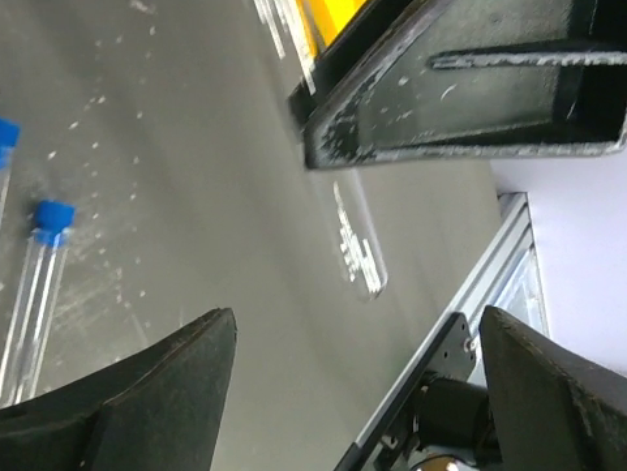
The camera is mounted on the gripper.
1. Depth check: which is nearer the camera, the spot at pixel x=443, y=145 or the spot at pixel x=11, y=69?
spot at pixel x=443, y=145
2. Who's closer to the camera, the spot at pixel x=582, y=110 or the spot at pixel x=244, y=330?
spot at pixel x=582, y=110
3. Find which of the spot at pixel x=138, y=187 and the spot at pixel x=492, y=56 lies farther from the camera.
spot at pixel x=138, y=187
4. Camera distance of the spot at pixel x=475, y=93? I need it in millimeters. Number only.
123
